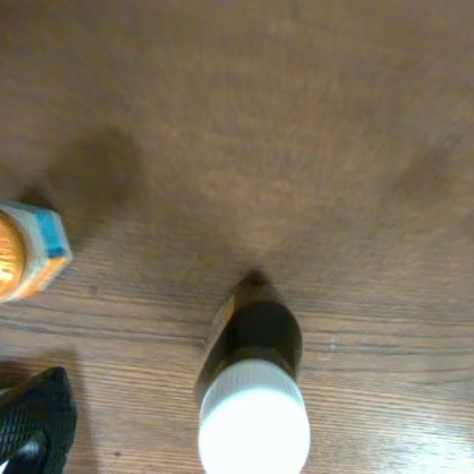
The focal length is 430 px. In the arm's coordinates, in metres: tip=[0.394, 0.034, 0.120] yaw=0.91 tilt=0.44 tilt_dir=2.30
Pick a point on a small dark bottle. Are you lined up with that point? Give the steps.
Small dark bottle: pixel (253, 416)
Spot straight below the gripper: (268, 340)
Gap right in the picture ~ -0.005 m
Gap up in the picture ~ -0.013 m
Picture right, in the arm's axes = (cos(yaw), sin(yaw)) = (cos(0.91), sin(0.91)) = (0.614, 0.790)
Picture up, in the arm's axes = (-sin(yaw), cos(yaw)) = (-0.790, 0.614)
Move = gap right * picture right + gap up * picture up = -0.005 * (0.614, 0.790) + (-0.013) * (-0.790, 0.614) = (0.007, -0.012) m
Goal = tip + move = (0.394, 0.034) + (0.007, -0.012) = (0.401, 0.022) m
Length of the move = sqrt(0.007**2 + (-0.012)**2) = 0.014 m
Lined up (within 0.02 m)? 0.014 < 0.02, so yes
